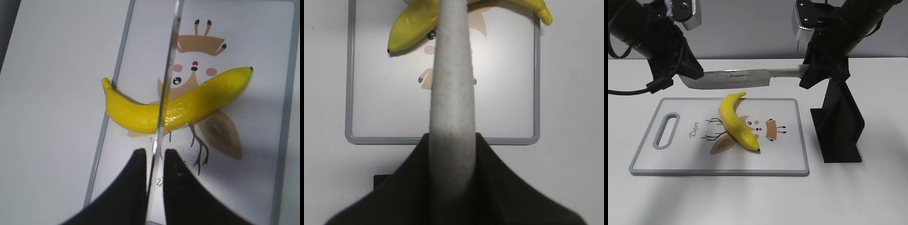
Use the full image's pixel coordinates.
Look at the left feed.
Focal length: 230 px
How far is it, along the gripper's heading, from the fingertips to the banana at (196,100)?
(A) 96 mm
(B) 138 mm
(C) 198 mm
(B)
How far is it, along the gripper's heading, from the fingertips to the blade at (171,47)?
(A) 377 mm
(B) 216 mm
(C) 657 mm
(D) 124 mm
(B)
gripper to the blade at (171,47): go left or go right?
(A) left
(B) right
(B)
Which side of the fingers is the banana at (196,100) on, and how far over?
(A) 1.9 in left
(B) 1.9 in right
(B)
